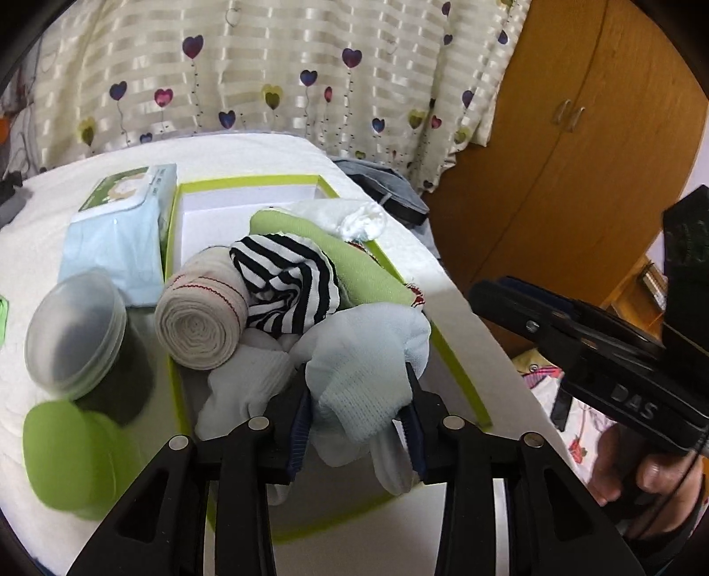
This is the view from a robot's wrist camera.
Of the black-and-white striped sock at (288, 288) and the green-rimmed box at (461, 381), the one farther from the camera is the green-rimmed box.
Measured from the camera, the pale blue sock at (368, 368) is 0.091 m away.
The white rolled sock at (350, 219) lies at roughly 0.196 m from the camera.
Judging by eye, the green sock at (355, 266) is 0.139 m from the camera.
Of the pair the spot at pixel (548, 242) and the beige rolled sock at (202, 328), the one farther out is the spot at pixel (548, 242).
The z-distance from the camera to the spot at pixel (553, 404) is 0.571 m.
